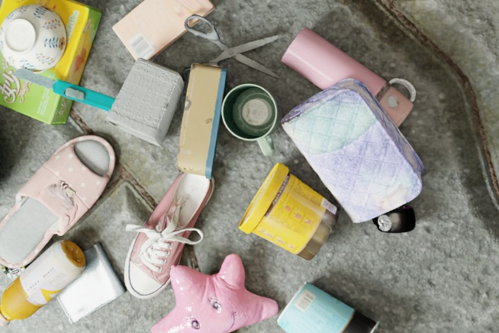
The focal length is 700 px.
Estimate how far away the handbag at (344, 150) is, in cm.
101.9
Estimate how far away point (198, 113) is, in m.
1.053
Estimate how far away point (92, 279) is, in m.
1.188
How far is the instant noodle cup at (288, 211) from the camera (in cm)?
105.7
